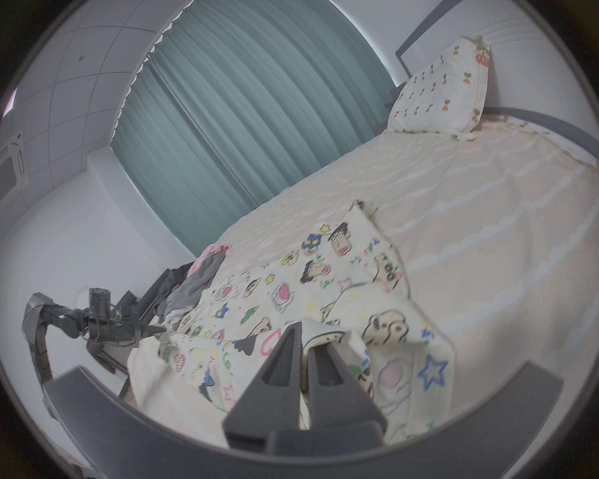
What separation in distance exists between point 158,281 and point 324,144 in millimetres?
2700

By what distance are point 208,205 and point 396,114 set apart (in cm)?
204.1

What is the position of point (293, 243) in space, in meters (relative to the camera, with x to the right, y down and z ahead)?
(-0.014, 0.008, 0.396)

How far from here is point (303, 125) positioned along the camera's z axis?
1.196 metres

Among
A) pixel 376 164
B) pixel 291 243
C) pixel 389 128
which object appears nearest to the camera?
pixel 291 243

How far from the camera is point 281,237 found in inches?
18.54

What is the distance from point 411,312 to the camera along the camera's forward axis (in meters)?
0.114

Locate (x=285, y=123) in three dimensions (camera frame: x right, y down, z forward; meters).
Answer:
(-0.116, -1.006, 1.200)

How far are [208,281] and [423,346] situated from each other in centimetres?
66.9

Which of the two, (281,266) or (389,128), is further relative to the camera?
(389,128)

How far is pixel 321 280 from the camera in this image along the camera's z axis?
0.231 metres

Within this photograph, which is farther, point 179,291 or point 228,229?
point 228,229

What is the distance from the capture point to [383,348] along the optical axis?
107 mm

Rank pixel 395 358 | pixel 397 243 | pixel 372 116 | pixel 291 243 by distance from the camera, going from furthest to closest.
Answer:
pixel 372 116 → pixel 291 243 → pixel 397 243 → pixel 395 358

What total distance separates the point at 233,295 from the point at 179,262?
2576 mm

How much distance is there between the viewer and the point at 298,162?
1389 millimetres

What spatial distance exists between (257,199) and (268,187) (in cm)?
18.5

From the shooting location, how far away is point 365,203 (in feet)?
0.913

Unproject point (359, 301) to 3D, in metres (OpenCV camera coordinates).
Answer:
(0.062, 0.063, 0.154)

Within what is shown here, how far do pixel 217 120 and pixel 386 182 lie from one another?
1.677m

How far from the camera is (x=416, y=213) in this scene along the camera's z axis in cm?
21.8

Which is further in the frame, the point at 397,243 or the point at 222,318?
the point at 222,318

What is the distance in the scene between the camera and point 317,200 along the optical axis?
1.790 ft
